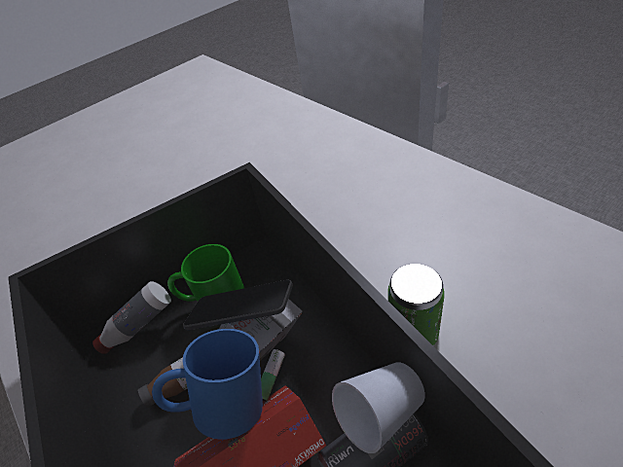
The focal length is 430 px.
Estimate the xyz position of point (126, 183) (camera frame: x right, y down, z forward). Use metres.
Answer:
(-0.455, -0.123, 1.044)

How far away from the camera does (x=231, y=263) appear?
665 millimetres

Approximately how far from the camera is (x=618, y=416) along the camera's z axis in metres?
0.53

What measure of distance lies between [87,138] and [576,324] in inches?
50.03

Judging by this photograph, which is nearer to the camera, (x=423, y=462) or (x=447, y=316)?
(x=423, y=462)

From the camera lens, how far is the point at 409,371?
48.8 centimetres

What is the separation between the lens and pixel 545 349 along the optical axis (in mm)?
606

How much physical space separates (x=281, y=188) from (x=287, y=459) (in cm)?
59.0

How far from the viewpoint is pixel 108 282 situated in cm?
70.3

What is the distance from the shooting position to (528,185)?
214.0 centimetres

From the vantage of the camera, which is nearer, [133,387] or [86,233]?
[133,387]

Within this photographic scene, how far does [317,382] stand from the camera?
0.62 m

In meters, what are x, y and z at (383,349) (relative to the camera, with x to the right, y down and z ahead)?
(0.094, 0.154, 0.562)

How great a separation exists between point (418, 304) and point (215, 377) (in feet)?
0.89

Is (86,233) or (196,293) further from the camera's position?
(86,233)

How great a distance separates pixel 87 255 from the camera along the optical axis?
654mm

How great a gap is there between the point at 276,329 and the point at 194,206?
0.26 m
